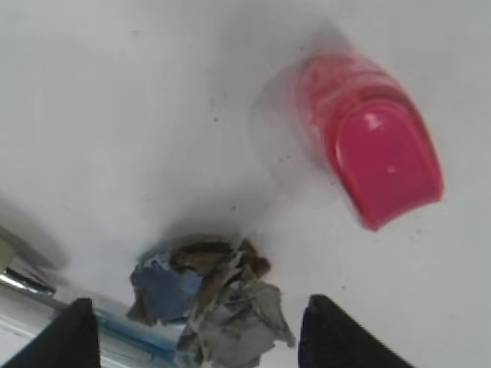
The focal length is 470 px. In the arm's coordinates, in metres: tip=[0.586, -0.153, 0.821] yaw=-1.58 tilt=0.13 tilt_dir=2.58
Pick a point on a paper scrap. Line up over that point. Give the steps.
Paper scrap: at (208, 301)
Spot straight below the gripper: (197, 310)
Error right in the image ≈ 0.003 m
Error up in the image ≈ 0.003 m
Image right, in the arm's axes = (cos(yaw), sin(yaw)) = (cos(-1.58), sin(-1.58)) = (-0.009, -1.000)
Image up, in the arm's axes = (-sin(yaw), cos(yaw)) = (1.000, -0.009)
Move = error right · image right + error up · image up = 0.003 · (-0.009, -1.000) + 0.003 · (1.000, -0.009) = (0.003, -0.003) m
Target = tip + move = (0.586, -0.153) + (0.003, -0.003) = (0.589, -0.156) m
Length of the move = √(0.003² + (-0.003)²) = 0.004 m
Already lined up (within 0.02 m)? 0.004 < 0.02, so yes
